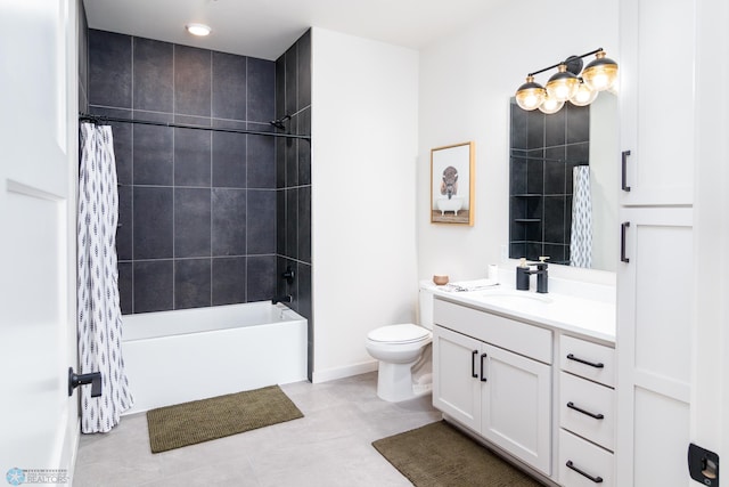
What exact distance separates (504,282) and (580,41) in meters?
1.49

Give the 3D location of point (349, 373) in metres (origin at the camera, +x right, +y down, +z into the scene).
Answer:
(-0.13, 1.06, 3.61)

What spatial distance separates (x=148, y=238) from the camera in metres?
3.68

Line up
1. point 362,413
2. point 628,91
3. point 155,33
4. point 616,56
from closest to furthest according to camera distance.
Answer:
1. point 628,91
2. point 616,56
3. point 362,413
4. point 155,33

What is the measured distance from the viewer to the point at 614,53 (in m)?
2.30

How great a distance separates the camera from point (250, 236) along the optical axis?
161 inches

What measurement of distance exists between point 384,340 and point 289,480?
3.63ft

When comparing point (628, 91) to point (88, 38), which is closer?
point (628, 91)

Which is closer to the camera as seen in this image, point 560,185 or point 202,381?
point 560,185

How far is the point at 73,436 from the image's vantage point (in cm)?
222

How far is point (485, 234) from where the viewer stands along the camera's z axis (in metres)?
3.12

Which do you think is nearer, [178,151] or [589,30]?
[589,30]

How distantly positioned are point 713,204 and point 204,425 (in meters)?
2.86

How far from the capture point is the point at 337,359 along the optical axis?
3576 millimetres

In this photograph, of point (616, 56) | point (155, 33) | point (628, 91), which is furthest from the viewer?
point (155, 33)

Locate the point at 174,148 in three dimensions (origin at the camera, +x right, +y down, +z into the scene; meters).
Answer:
(-1.61, -0.80, 3.75)

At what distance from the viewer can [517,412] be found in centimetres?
216

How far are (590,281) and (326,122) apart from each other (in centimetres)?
218

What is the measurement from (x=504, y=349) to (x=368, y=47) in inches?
103

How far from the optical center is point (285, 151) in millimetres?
3928

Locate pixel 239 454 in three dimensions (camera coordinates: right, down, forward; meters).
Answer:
(-0.69, 1.17, 2.44)

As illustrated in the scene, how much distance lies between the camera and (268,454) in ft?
8.03

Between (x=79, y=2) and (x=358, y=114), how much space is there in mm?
1978
